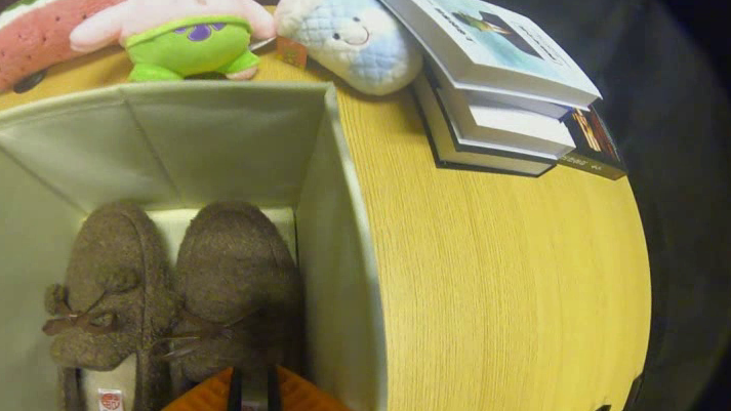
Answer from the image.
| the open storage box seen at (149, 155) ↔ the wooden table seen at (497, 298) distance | 341 millimeters |
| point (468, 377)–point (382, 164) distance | 259 millimeters |
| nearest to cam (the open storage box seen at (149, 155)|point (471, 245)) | the open storage box seen at (149, 155) |
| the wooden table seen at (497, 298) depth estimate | 325 millimeters |
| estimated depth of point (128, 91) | 106 millimeters |
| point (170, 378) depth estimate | 160 millimeters |
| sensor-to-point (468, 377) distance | 283 millimeters |
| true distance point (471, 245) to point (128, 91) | 326 millimeters |
